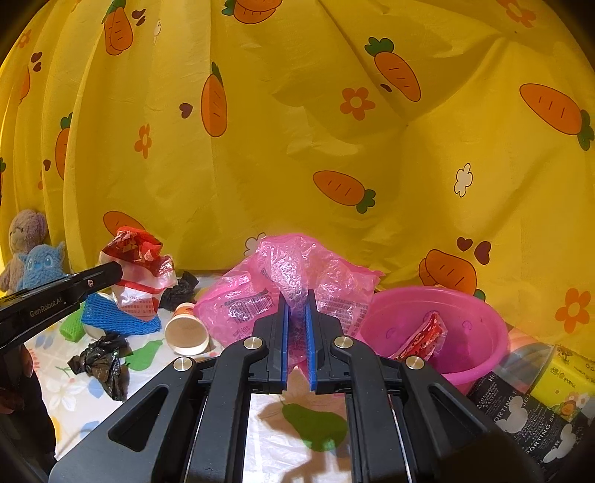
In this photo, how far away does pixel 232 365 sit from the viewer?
0.213 ft

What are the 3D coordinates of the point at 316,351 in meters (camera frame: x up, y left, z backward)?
(-0.038, -0.007, -0.076)

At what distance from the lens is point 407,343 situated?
341mm

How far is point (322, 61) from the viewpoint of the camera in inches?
15.63

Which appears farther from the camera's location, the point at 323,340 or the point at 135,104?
the point at 135,104

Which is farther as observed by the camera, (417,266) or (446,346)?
(417,266)

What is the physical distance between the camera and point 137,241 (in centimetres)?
16.8

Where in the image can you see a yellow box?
(565,379)

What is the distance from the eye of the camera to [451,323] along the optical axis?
327mm

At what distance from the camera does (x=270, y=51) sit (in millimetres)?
405

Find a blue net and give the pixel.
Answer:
[115,320]

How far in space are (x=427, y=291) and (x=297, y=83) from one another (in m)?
0.527

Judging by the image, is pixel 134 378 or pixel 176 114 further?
pixel 176 114

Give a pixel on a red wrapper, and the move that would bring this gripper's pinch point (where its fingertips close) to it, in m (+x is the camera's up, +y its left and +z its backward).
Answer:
(424, 334), offset (-0.111, -0.206, -0.178)

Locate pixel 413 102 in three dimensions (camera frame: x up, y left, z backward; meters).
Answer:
(0.332, -0.277, -0.415)

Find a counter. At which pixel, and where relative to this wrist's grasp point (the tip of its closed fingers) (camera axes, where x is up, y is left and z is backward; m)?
(268,438), offset (-0.181, 0.032, -0.057)

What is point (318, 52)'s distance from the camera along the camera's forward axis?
385 mm

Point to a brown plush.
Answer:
(26, 230)

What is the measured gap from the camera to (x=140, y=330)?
0.349 meters

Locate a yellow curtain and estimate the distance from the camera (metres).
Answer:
[298,130], 0.507 metres

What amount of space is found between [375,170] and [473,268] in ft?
1.107

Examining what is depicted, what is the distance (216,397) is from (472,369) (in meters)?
0.251

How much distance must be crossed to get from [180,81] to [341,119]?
0.371 metres
